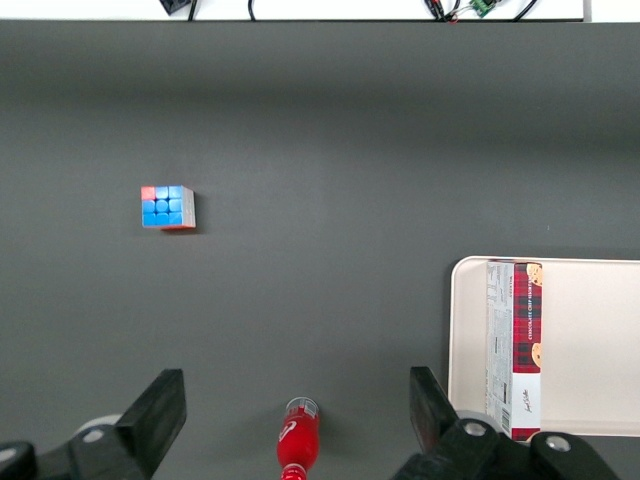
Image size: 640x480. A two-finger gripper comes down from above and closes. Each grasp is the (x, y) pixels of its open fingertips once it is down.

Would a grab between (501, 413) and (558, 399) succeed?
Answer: No

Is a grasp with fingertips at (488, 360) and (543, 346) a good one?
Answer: Yes

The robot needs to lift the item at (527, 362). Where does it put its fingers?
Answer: [[487, 322], [544, 321]]

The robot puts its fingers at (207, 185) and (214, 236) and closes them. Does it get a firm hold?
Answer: No

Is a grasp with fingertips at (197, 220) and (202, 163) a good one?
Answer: No

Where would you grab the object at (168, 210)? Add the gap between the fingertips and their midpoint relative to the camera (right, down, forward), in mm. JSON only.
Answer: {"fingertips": [[169, 181], [174, 237]], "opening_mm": 82, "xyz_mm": [-222, -53, 567]}

